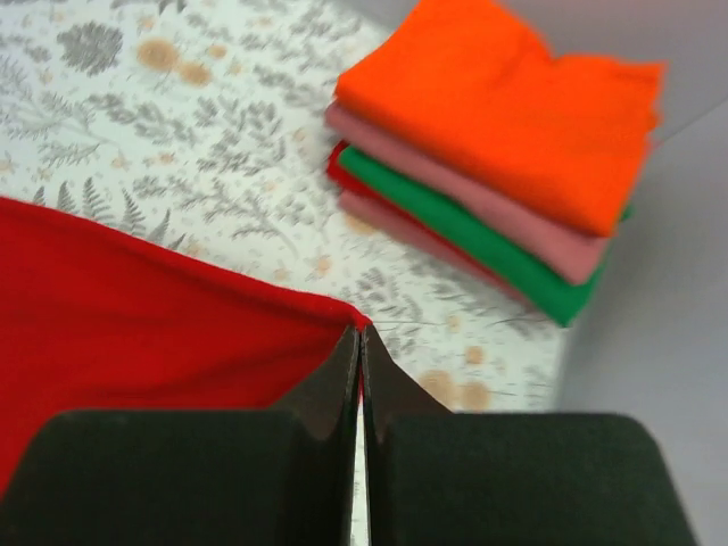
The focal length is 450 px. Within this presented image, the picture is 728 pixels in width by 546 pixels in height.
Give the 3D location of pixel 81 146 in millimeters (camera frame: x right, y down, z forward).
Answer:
(-255, -119, 398)

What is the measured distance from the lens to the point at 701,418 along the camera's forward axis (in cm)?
32.7

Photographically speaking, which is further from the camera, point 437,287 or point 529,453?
point 437,287

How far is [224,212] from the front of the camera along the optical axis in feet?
1.357

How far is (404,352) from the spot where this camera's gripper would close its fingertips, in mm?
274

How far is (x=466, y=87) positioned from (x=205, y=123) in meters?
0.250

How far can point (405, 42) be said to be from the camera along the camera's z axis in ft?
1.285

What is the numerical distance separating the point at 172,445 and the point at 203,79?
492 millimetres

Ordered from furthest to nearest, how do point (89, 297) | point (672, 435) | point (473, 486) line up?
point (672, 435)
point (89, 297)
point (473, 486)

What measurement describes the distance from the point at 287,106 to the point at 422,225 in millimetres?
192

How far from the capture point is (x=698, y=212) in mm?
428

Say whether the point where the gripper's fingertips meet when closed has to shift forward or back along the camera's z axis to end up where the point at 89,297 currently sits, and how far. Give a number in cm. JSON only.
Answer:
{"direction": "forward", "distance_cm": 7.4}

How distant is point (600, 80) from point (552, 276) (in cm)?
19.1

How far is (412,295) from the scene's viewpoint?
43.6cm

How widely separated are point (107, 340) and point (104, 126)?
278 millimetres

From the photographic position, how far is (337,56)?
19.76 inches

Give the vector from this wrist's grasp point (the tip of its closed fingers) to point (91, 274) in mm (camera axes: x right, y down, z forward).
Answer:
(-137, -21, 75)

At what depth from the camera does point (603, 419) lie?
3.4 centimetres

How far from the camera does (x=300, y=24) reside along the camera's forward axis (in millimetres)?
503

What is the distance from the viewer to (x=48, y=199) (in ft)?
1.237

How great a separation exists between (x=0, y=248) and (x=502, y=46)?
1.357 feet

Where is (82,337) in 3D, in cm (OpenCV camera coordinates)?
(-14.1, 3.0, 22.2)

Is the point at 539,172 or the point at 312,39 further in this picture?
the point at 312,39

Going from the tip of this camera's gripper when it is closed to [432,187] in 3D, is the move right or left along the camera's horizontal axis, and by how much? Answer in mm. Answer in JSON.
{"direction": "right", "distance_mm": 59}

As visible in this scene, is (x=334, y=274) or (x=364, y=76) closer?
(x=364, y=76)

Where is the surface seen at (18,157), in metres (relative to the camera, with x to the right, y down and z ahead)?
(-0.298, -0.104, 0.381)

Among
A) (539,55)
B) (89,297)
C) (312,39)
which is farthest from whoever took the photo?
(312,39)
